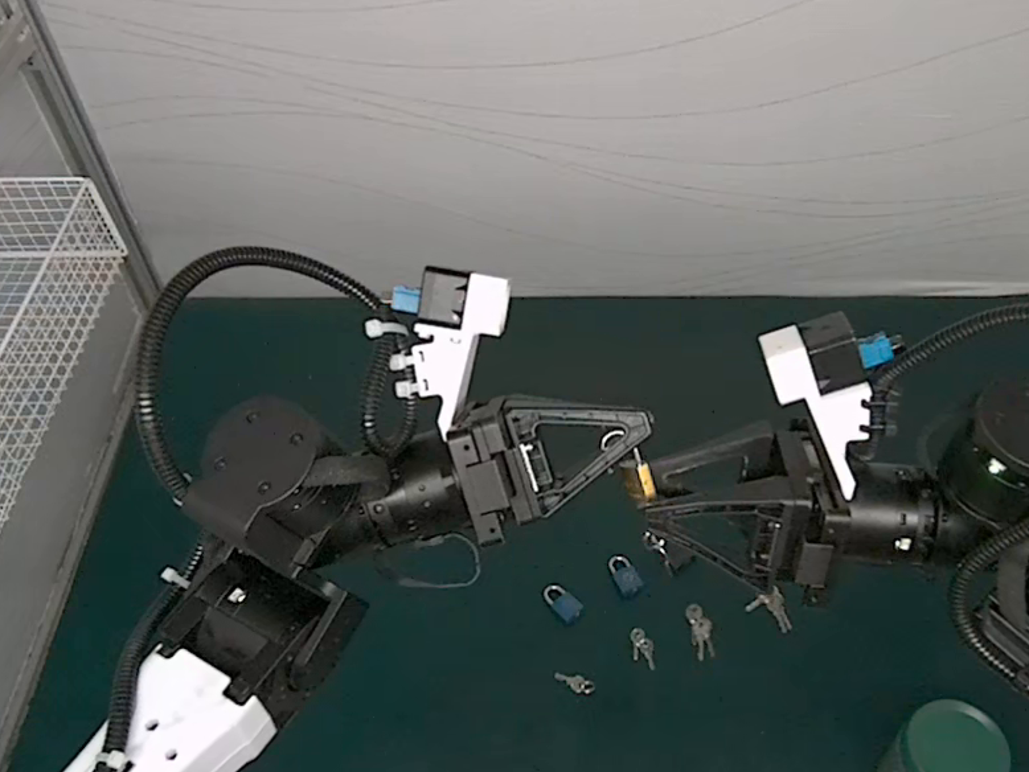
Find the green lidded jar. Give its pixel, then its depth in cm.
(951, 762), 76.7 cm
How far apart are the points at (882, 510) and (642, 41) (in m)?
0.648
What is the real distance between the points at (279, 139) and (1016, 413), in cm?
84.2
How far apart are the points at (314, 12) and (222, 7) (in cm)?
10.0
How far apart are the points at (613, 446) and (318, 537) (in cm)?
16.4
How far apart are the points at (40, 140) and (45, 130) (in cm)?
1.3
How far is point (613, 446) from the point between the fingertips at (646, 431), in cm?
2.0
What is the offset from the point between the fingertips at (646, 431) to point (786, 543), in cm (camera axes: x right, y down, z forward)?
7.1, 5.7, -3.3
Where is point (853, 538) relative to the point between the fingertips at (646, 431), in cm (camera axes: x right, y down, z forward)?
11.0, 5.7, -1.8
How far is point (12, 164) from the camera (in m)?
0.977
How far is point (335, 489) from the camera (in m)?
0.466
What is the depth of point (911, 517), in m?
0.519
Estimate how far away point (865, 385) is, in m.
0.494
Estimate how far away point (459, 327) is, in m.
0.514
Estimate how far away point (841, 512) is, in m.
0.496
